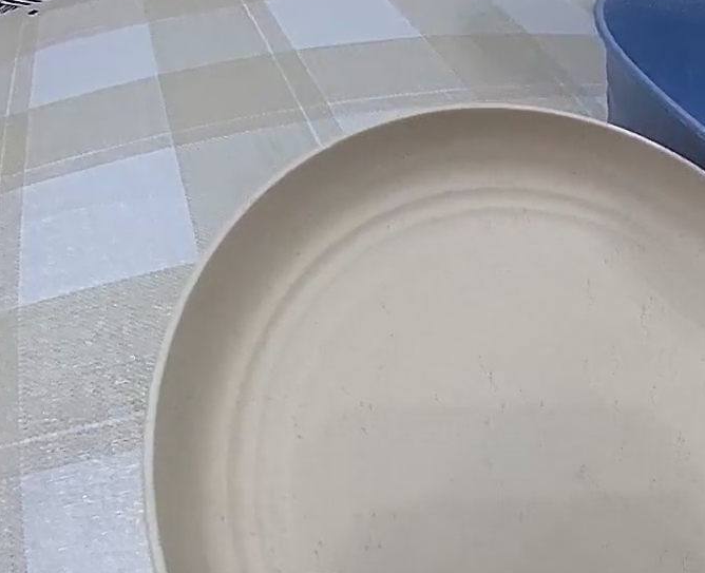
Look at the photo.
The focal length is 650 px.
Seen from the camera, of the table at <94, 174> and the spot at pixel <212, 70> the further one is the spot at pixel <212, 70>.
As the crow flies, the table at <94, 174> to the spot at pixel <416, 399> is 0.191 m.
The spot at pixel <258, 542> sits 0.125 m from the camera.
The distance from the camera to the spot at pixel <250, 476> is 0.133 m.
The camera is separated from the spot at pixel <277, 168> by 0.273 m.
The depth of the spot at pixel <416, 399> is 0.153 m.
